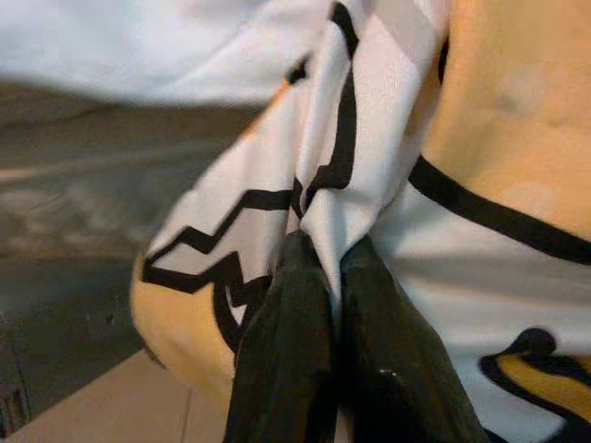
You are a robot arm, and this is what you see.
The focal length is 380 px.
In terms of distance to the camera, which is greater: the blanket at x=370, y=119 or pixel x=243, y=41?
Probably pixel x=243, y=41.
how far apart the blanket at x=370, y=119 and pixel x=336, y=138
Estimated: 0.9 cm.
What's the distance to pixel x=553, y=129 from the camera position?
Somewhere near 8.0 cm.
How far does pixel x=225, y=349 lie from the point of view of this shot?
Around 10.2 cm.
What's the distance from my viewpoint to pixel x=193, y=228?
I'd say 12.3 cm.
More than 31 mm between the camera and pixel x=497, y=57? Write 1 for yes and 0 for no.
1
